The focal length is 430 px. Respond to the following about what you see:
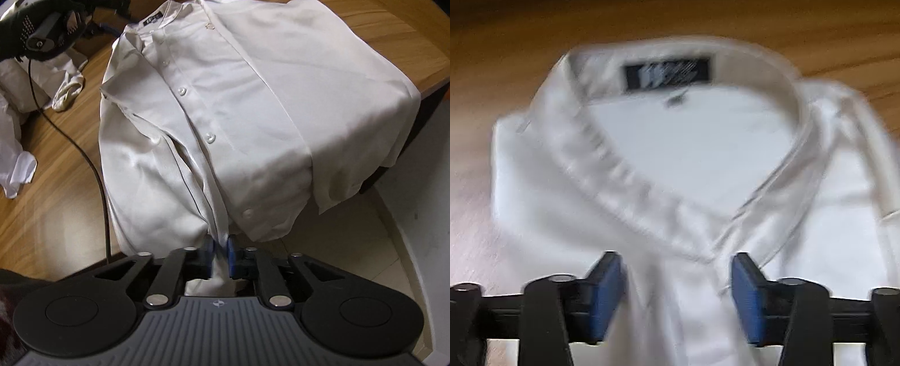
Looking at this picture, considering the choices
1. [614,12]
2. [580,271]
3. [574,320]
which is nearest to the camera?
[574,320]

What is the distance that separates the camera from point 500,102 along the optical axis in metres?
0.207

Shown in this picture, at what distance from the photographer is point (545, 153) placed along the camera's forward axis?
0.630 feet

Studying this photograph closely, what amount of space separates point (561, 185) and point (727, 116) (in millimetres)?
95

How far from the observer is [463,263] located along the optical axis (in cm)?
17.4

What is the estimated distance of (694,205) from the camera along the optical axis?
8.01 inches

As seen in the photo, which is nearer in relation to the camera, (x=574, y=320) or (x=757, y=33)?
(x=574, y=320)

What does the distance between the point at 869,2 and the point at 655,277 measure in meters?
0.277

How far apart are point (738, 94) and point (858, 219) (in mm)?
95

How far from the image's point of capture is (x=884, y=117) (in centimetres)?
26.0

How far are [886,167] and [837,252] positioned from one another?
0.063 meters

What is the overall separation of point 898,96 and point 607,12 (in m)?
0.204

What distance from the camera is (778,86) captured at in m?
0.225

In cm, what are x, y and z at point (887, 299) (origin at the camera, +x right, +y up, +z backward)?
(4.4, -2.5, -8.0)

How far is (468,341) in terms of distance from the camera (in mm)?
66

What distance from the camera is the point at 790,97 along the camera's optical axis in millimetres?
221

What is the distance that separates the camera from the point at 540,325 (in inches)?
2.84

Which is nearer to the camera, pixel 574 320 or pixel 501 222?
pixel 574 320

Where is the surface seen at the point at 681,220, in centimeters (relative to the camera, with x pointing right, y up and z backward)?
(0.3, -1.7, -19.9)

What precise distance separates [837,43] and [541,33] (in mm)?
196

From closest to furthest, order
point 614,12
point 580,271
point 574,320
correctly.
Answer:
point 574,320, point 580,271, point 614,12

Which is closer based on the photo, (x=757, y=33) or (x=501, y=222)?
(x=501, y=222)

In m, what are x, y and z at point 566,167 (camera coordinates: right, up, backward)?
(-0.049, 0.007, -0.193)
